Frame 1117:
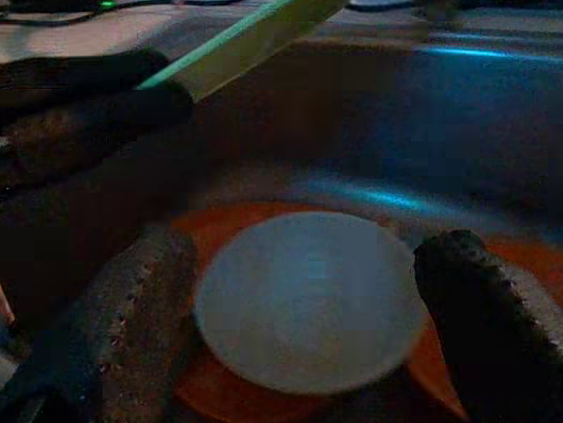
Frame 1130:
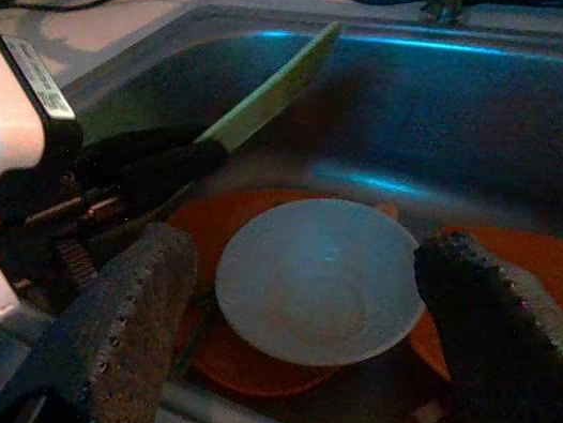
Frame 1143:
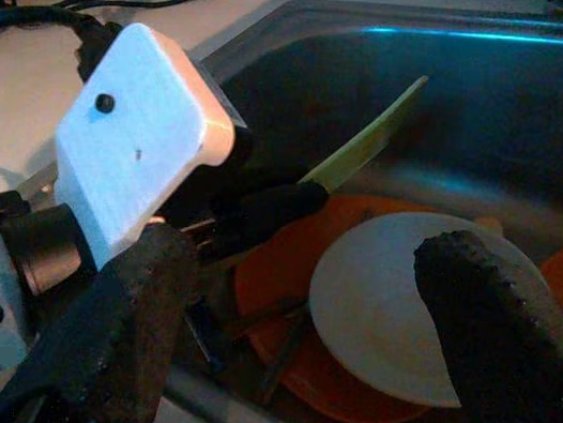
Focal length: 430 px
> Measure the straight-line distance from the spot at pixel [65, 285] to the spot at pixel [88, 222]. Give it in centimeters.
2.2cm
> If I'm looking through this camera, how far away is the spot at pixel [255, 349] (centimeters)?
34.2cm
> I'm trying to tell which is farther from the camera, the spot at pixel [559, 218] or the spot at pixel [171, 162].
the spot at pixel [559, 218]
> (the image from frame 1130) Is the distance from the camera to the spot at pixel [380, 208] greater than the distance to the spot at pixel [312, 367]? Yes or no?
yes
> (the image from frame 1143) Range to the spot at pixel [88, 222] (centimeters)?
12.5cm
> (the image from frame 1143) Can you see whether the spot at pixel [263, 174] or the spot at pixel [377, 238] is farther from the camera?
the spot at pixel [377, 238]
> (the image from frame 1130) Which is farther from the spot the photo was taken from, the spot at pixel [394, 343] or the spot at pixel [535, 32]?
the spot at pixel [535, 32]
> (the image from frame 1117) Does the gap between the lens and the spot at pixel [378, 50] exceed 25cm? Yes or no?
yes
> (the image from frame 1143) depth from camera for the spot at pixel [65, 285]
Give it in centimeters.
12.9cm
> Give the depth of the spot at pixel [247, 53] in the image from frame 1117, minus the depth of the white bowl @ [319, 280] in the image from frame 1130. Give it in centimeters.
-23.5cm
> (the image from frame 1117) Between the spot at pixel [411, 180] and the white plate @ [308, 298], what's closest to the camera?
the white plate @ [308, 298]
